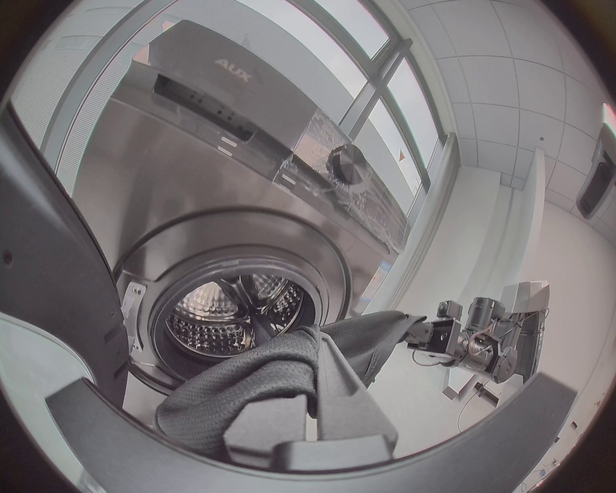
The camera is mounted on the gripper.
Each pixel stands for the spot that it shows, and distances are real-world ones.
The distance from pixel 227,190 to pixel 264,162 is 1.9 in.
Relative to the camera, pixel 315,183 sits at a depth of 8.1 in.
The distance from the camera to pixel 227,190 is 6.3 in.
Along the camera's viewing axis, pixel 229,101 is 4.6 in out.
